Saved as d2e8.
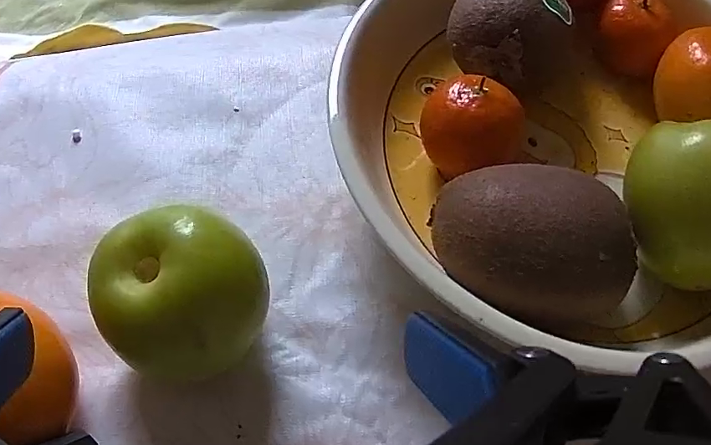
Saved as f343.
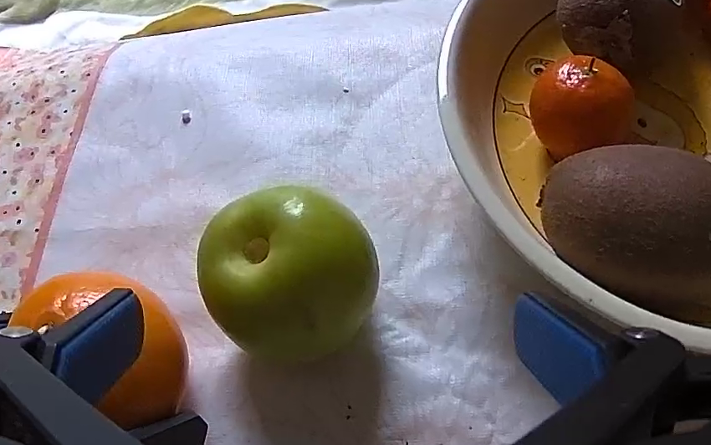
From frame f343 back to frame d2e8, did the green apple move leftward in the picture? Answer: Yes.
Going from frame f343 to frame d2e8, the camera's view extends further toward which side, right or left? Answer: Right.
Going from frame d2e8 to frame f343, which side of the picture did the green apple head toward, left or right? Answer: Right.
